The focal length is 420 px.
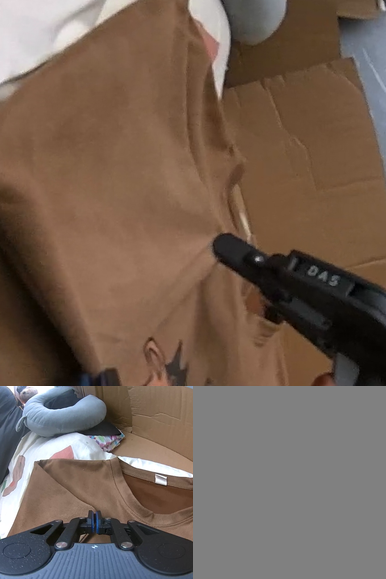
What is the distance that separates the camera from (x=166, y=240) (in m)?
0.235

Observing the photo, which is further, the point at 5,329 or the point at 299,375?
the point at 299,375

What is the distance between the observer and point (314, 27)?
1.750ft

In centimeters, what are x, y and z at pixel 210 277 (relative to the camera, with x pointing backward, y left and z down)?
(-29.5, -1.3, 5.9)

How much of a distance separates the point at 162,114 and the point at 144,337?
0.133 metres

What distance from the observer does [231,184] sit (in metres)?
0.387

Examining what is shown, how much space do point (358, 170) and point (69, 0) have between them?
0.474 meters

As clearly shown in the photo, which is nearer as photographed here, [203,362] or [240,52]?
[203,362]

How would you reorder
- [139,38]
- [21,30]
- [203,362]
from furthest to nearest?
[203,362]
[139,38]
[21,30]

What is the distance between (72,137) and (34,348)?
0.301ft

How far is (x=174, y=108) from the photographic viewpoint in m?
0.270

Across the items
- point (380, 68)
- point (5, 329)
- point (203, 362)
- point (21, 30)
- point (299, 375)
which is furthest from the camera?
point (299, 375)

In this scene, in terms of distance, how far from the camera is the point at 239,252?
0.829 feet

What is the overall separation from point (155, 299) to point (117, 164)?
0.071 meters

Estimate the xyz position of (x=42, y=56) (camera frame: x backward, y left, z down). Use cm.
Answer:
(-17.6, 6.4, -6.5)

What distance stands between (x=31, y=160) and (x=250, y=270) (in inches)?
5.69

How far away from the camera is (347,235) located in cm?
58.1

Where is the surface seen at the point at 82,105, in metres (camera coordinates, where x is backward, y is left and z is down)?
(-0.186, 0.049, -0.041)

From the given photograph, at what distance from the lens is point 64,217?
0.164 meters

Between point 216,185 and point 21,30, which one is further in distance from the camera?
point 216,185

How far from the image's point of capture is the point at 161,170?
0.798 feet

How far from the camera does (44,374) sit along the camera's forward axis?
0.137 meters

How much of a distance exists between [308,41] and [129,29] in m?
0.393
